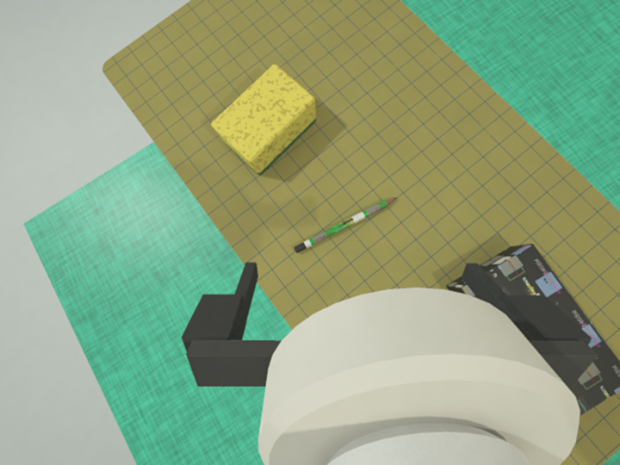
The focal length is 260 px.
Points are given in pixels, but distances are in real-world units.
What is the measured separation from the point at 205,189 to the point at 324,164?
135mm

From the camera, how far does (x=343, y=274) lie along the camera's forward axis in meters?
0.272

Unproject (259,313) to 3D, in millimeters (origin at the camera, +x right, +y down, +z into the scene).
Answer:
(-52, 83, 271)

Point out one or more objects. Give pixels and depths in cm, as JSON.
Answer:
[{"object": "pen", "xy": [343, 225], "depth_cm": 27.2}, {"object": "sponge", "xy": [266, 119], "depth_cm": 25.7}]

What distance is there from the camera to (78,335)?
0.278 meters

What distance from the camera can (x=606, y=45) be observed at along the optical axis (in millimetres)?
293

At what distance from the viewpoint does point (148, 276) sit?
0.283 meters

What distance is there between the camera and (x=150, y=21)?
1.221 m

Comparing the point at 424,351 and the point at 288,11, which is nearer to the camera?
the point at 424,351

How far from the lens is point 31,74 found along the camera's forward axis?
3.983 feet

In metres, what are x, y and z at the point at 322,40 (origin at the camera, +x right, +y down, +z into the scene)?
(0.015, -0.228, 0.312)

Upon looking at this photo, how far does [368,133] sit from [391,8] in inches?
6.38

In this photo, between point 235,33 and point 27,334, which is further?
point 27,334

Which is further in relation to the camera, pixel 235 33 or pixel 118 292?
pixel 235 33

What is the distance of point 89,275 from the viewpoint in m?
0.287

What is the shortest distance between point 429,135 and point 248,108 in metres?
0.195

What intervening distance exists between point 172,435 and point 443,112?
439 mm

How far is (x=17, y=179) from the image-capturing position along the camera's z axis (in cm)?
114.1
